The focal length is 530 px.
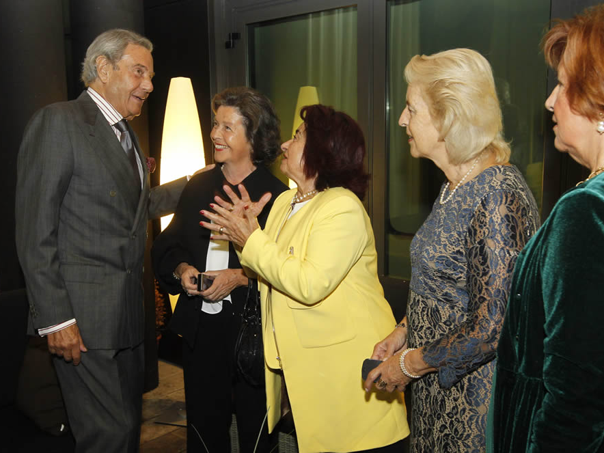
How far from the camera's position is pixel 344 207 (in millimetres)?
1669

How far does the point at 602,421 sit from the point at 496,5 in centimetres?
279

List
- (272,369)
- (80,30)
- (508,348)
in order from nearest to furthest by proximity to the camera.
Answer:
(508,348) < (272,369) < (80,30)

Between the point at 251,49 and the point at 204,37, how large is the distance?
0.38m

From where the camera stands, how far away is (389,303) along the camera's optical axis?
8.37ft

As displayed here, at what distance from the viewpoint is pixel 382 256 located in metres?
3.62

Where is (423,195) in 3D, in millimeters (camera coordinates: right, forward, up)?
(806, 3491, 203)

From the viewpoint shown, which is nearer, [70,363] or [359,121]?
[70,363]

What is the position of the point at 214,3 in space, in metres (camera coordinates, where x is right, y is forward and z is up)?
(-0.68, 4.12, 1.74)

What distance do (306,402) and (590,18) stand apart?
133 cm

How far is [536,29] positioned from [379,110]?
3.36ft

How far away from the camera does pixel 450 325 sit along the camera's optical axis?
4.70 feet

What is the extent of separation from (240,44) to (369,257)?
285cm

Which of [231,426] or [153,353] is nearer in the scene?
[231,426]

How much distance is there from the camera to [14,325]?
2617mm

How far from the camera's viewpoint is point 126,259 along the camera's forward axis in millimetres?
2065

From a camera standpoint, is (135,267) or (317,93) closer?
(135,267)

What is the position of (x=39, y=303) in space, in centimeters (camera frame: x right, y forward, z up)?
(-91, 185, -27)

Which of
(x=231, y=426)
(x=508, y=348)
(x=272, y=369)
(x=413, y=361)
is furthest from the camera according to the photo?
(x=231, y=426)

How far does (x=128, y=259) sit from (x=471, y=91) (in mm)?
1401

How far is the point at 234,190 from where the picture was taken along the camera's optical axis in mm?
2326

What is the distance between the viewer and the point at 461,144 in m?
1.41

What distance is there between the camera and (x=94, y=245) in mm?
1959
